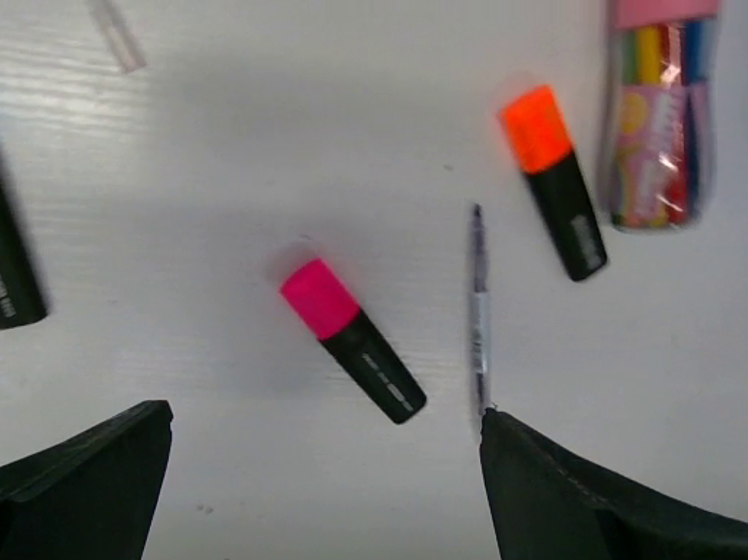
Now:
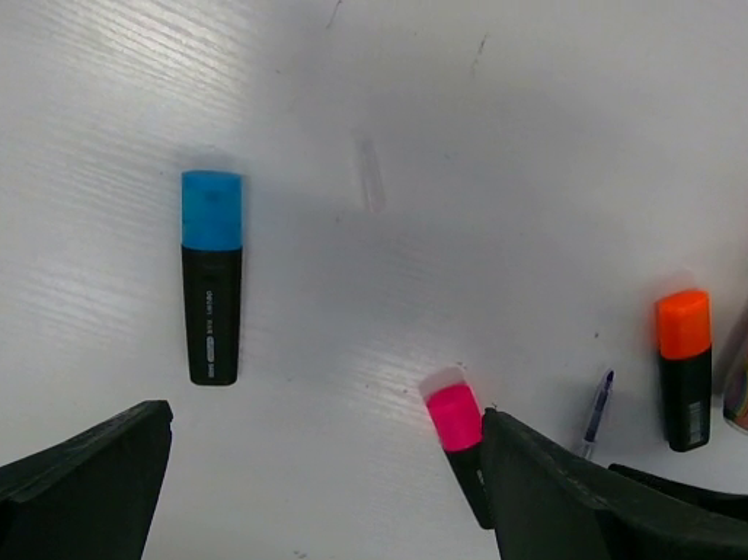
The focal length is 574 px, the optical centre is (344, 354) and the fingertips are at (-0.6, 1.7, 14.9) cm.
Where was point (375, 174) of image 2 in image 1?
[119, 22]
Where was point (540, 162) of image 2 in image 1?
out of view
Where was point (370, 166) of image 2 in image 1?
[110, 13]
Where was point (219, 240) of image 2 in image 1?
out of view
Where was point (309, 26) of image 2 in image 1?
out of view
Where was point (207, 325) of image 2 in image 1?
out of view
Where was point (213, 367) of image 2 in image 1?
[9, 303]
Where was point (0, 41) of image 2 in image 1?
out of view
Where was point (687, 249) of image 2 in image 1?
[516, 45]
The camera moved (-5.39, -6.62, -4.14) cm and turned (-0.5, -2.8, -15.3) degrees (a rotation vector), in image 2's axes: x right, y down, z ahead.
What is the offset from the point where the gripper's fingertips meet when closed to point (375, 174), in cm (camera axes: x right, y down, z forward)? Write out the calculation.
In image 1: (119, 22)
Lens distortion: small
Without the rotation = (119, 22) rotated by (0.5, 2.8, 15.3) degrees = (244, -24)
Shift in y = -24 − 174 = -198 px
Pixels from centre = -24 − 354 = -378 px
Depth = (focal length × move down − pixels from centre × move ahead) ÷ shift = (574 × (-6.62) − (-378) × (-4.14)) ÷ (-198) = (-3799.88 − 1564.92) ÷ (-198) = -5364.8 ÷ (-198) = 27.1 cm
Right of the camera = (x − centre x) × depth ÷ focal length = (375 − 344) × 27.1 ÷ 574 = 1.5 cm
Down from the camera = (y − centre y) × depth ÷ focal length = (174 − 354) × 27.1 ÷ 574 = -8.5 cm
From the fingertips = (right, down, depth) − fingertips = (1.5, -8.5, 27.1) − (-0.6, 1.7, 14.9) = (2.1, -10.2, 12.2) cm
Would closing now pinch that exact spot? no
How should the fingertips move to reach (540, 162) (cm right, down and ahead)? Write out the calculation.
In image 1: out of view, so can't triangulate
Depth by eye ≈ 27.2 cm
Right of the camera ≈ 9.4 cm
Down from the camera ≈ -9.2 cm
From the fingertips = (right, down, depth) − fingertips = (9.4, -9.2, 27.2) − (-0.6, 1.7, 14.9) = (10.0, -10.9, 12.3) cm
Would closing now pinch that exact spot? no
